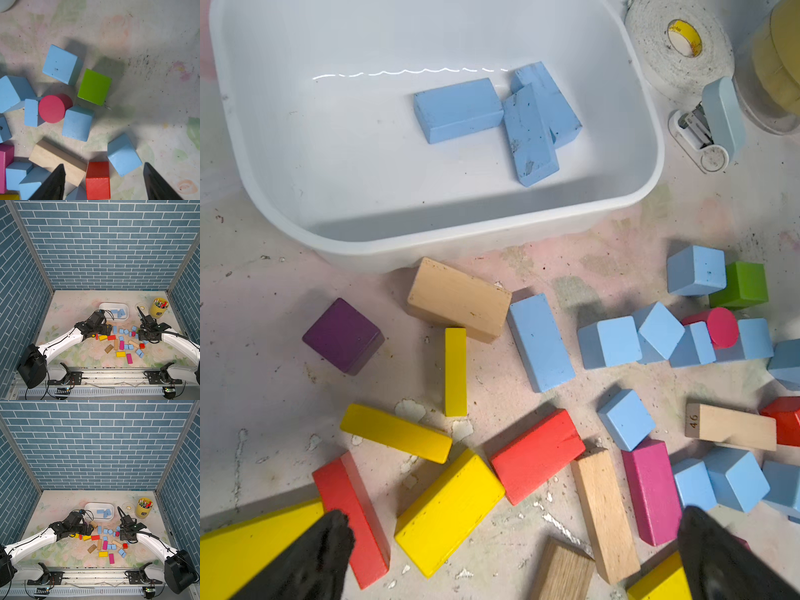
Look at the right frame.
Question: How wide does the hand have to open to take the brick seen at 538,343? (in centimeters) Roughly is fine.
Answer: Roughly 3 centimetres

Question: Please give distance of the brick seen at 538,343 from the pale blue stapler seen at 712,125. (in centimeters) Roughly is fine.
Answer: Roughly 24 centimetres

